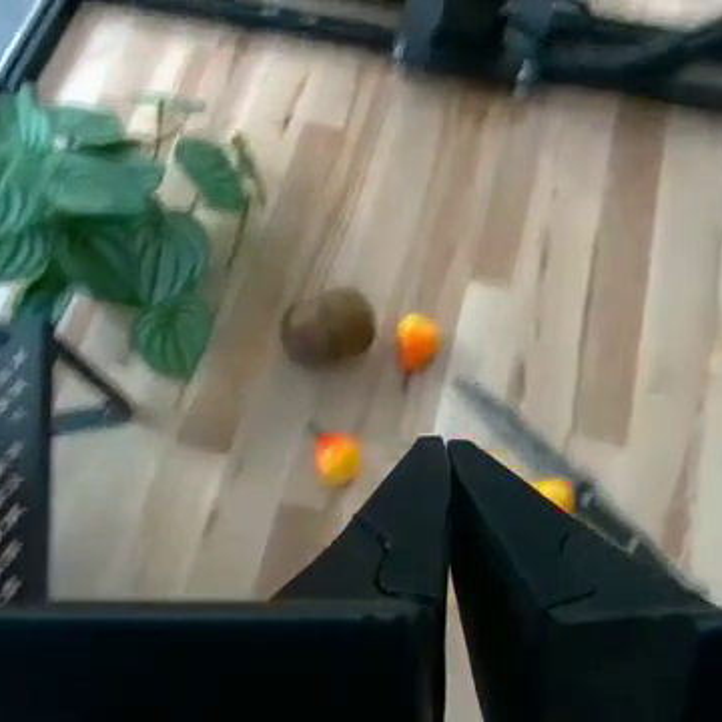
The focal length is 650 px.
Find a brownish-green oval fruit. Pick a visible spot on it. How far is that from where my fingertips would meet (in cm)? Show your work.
Where the fingertips would meet: pixel (443, 480), depth ≈ 11.0 cm
Brownish-green oval fruit: pixel (327, 321), depth ≈ 43.8 cm
Forward = object depth - fingertip depth = 43.8 - 11.0 = 32.8 cm
Right of the fingertips ≈ -4.7 cm
Down from the fingertips ≈ -4.9 cm
Total distance = √(forward² + right² + down²) = √(32.8² + (-4.7)² + (-4.9)²) = 33.5 cm
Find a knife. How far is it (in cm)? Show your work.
Location: (524, 440)
Edge pixels: (464, 378), (663, 572)
Apparent size = √((663 - 464)² + (572 - 378)²) = 278 px
Actual size ≈ 18.1 cm
Distance from the camera = focal length × actual size / apparent size = 650 × 18.1 / 278 = 42.3 cm
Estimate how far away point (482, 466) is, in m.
0.10
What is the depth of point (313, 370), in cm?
47.1
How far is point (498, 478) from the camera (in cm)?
9.0
